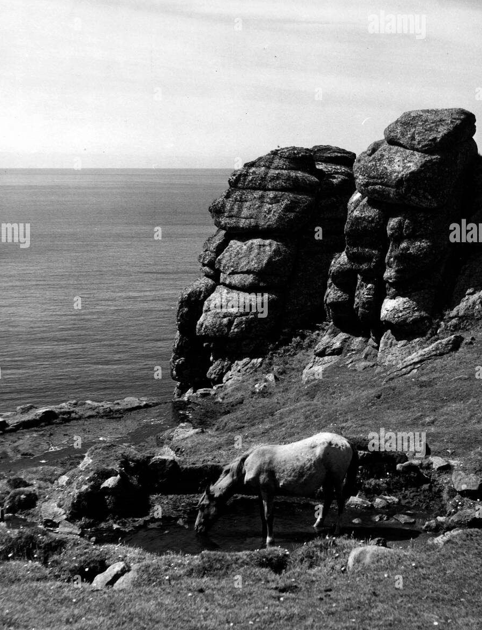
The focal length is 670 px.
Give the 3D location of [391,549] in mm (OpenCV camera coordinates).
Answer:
(4813, 7524, 21322)

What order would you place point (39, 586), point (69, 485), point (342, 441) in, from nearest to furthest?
point (39, 586) < point (342, 441) < point (69, 485)

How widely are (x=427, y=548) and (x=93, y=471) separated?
633 inches

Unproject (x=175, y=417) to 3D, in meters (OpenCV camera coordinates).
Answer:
(-5.15, 8.07, 52.77)

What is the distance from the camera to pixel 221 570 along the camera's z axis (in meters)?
21.1

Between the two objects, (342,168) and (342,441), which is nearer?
(342,441)

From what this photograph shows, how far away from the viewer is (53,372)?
3036 inches

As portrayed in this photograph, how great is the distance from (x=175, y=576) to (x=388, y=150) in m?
40.2

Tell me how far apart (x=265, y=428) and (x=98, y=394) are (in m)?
31.1

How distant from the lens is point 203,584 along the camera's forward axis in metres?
19.9

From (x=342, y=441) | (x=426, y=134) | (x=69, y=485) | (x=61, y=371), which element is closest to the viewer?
(x=342, y=441)

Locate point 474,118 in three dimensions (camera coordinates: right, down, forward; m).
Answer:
(18.20, -15.31, 52.63)

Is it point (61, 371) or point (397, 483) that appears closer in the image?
point (397, 483)

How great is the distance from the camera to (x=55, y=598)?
19290 millimetres

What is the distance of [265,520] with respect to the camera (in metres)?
24.8

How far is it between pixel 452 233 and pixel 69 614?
42.8m

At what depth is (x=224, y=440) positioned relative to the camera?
4045 cm

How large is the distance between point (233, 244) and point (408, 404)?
28488mm

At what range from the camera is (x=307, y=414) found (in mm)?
43268

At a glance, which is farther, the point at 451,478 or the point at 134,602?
the point at 451,478

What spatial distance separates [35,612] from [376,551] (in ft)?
34.2

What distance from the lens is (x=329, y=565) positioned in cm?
2113

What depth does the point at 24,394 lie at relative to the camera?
69.5m
